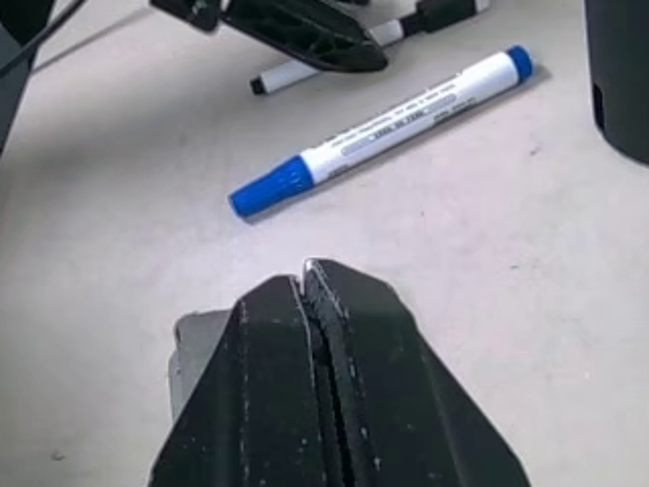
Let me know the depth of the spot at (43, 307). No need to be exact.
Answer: approx. 28 centimeters
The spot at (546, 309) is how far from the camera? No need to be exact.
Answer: approx. 23 centimeters
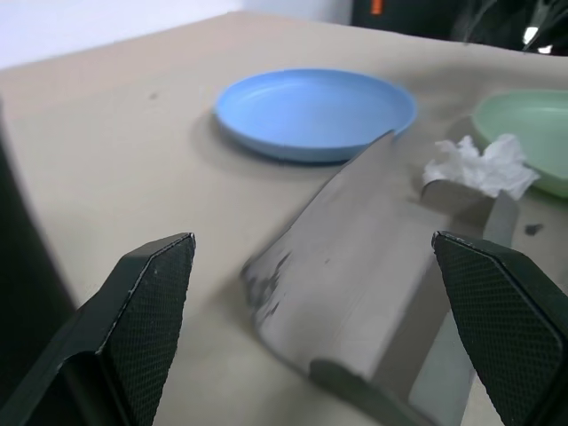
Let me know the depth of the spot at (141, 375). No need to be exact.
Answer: approx. 7 centimeters
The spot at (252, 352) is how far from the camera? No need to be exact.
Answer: approx. 16 centimeters
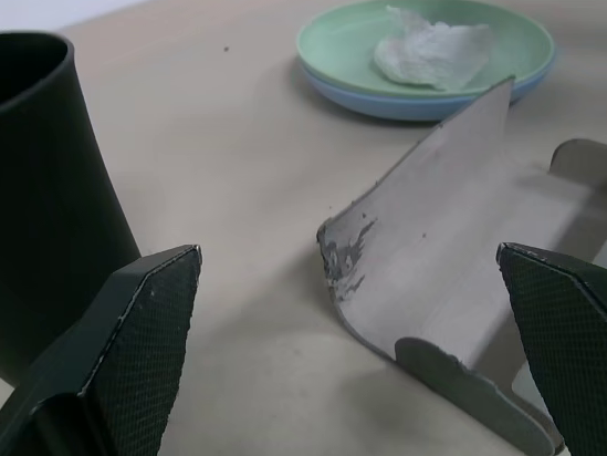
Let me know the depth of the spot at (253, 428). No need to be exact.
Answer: approx. 15 centimeters
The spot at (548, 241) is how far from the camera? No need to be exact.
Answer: approx. 19 centimeters
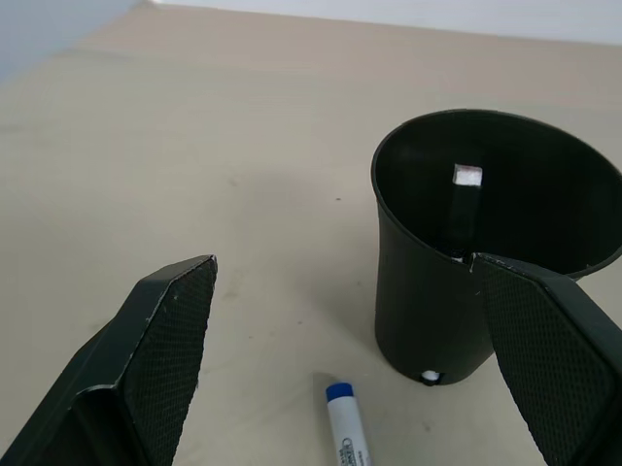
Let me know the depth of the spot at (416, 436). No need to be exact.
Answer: approx. 17 centimeters
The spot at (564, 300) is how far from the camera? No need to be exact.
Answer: approx. 7 centimeters
